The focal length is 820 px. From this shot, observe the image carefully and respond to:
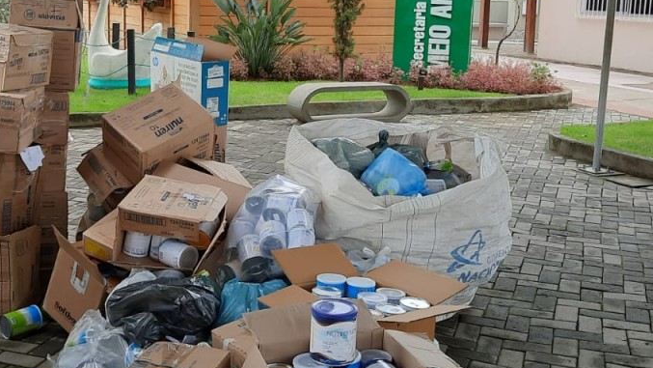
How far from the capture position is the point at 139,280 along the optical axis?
368 cm

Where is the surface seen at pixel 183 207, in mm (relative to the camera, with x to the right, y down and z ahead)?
(-701, 113, 3973)

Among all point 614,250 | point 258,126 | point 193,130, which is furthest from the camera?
point 258,126

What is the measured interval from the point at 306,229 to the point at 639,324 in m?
1.94

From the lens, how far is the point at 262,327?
302 centimetres

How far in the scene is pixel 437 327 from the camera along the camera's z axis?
14.5 feet

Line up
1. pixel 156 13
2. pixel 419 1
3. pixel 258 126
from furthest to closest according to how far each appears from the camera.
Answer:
pixel 156 13
pixel 419 1
pixel 258 126

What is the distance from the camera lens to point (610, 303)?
490 cm

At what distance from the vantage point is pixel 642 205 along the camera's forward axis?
23.5 ft

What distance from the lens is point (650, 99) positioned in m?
13.3

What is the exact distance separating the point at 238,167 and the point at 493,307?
11.4ft

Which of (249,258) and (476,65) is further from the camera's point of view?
(476,65)

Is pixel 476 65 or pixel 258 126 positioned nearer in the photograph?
pixel 258 126

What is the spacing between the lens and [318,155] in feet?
14.8

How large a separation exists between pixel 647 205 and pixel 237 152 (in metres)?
3.87

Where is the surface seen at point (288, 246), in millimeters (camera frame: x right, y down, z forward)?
(-188, 305, 4039)

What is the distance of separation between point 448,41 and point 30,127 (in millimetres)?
9488

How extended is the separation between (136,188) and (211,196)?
381mm

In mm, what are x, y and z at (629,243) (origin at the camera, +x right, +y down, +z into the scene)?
(2141, 414, 6053)

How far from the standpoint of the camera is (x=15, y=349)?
3.90 metres

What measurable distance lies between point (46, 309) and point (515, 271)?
2.93 m

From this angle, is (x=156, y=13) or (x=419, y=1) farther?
(x=156, y=13)

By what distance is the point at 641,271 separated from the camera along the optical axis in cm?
547
